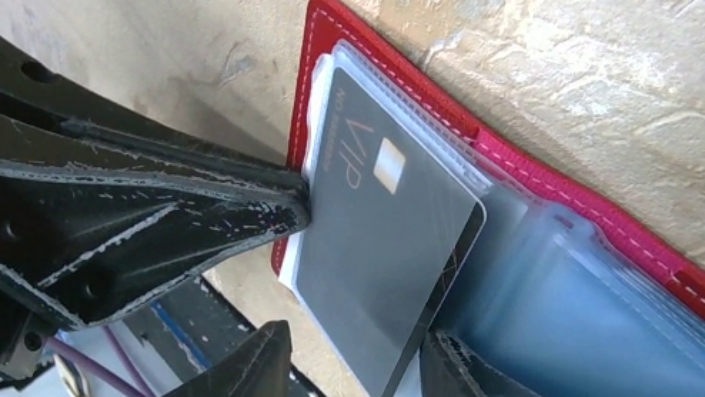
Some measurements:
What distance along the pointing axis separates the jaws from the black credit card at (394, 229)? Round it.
Along the gripper's pointing direction, the black credit card at (394, 229) lies ahead of the fingertips by 1 centimetre.

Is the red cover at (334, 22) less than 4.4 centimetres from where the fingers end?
No.

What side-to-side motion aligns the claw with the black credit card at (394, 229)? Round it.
Lining my fingers up with the black credit card at (394, 229) takes a sideways move of 1 centimetre to the right.

